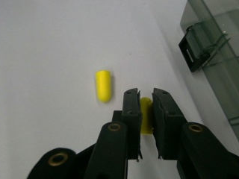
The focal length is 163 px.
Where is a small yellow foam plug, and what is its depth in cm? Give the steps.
Location: (145, 113)
Edge pixels: (145, 97), (146, 134)
Span in the image = sqrt((146 - 145)**2 + (134 - 97)**2) = 37 px
Physical span ~ 2.1 cm
Depth = focal length * physical span / span in the image = 163 * 2.1 / 37 = 9.3 cm
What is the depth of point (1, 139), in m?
0.129
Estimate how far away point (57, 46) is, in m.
0.154
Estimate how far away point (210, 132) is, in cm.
6.2
